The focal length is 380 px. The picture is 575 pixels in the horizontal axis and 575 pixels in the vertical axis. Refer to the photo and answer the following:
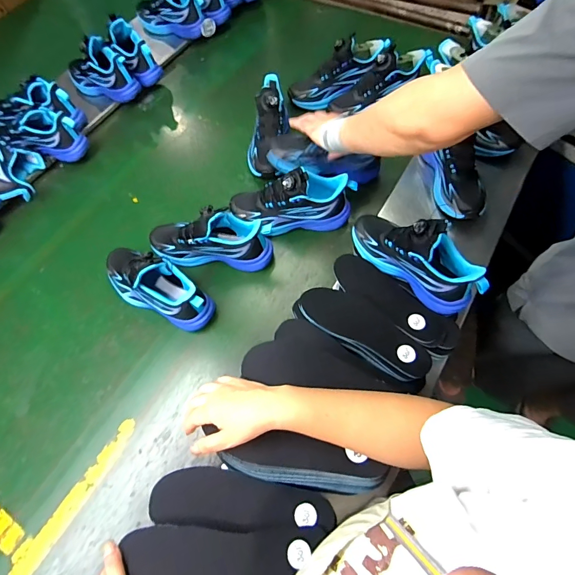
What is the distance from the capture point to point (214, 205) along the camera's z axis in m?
0.873

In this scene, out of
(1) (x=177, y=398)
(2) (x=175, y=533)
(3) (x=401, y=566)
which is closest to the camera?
(3) (x=401, y=566)

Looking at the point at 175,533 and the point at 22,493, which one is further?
the point at 22,493

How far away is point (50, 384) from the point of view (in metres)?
0.697

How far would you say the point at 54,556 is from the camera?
0.564 meters

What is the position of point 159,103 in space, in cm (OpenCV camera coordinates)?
(-35.0, -50.5, 103.6)

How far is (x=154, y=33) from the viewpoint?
3.811 ft

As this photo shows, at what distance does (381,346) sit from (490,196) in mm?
421

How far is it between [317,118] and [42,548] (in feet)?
2.736

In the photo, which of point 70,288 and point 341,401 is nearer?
point 341,401

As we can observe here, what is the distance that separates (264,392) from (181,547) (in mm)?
224

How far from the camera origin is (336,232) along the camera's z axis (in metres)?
0.833

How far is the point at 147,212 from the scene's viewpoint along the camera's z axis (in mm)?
874

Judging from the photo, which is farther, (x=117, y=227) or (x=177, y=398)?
(x=117, y=227)

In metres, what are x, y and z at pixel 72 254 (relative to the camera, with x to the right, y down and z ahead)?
(-0.464, -0.070, 0.816)

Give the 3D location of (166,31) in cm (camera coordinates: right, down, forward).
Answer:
(-36.4, -77.2, 114.1)

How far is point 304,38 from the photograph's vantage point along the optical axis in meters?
1.452

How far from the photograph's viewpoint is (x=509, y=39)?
373 millimetres

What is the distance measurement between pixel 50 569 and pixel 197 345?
38.7 cm

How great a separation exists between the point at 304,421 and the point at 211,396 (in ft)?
0.368

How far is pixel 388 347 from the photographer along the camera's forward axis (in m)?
0.593

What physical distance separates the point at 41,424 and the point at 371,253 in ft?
2.170

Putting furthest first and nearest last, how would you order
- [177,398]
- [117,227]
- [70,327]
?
[117,227] > [70,327] > [177,398]
